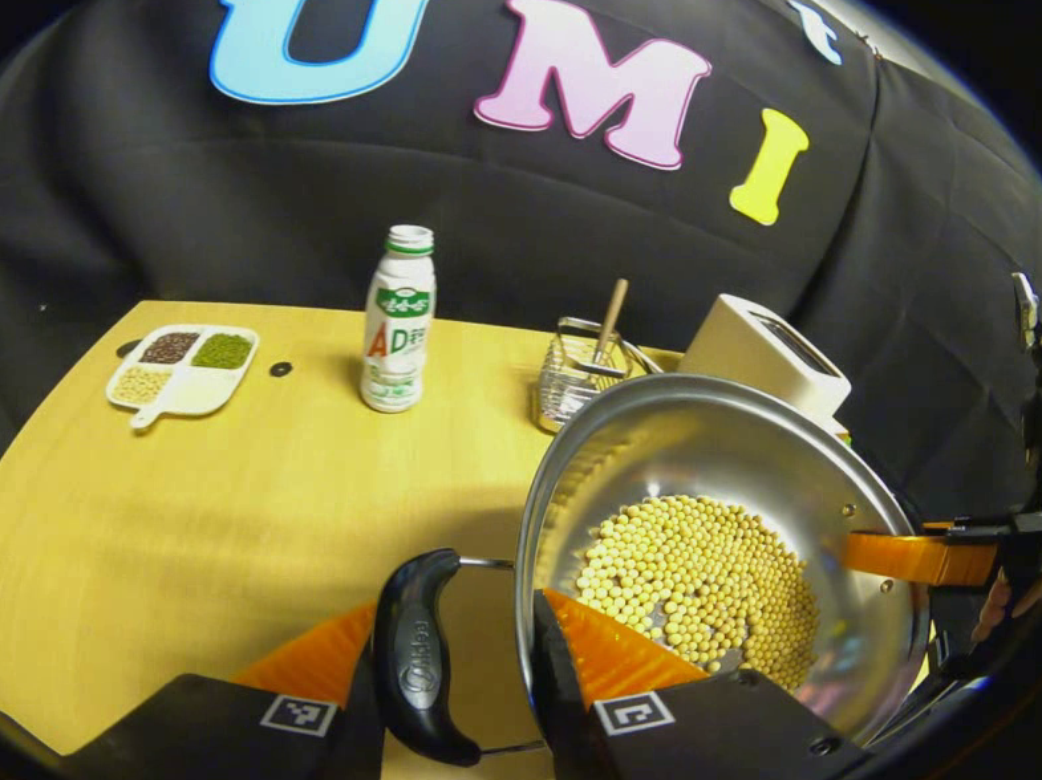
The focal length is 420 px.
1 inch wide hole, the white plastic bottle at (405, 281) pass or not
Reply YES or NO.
NO
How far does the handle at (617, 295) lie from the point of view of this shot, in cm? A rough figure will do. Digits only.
45
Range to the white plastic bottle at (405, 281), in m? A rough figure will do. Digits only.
0.34
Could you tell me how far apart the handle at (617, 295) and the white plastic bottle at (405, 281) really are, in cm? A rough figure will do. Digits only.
25
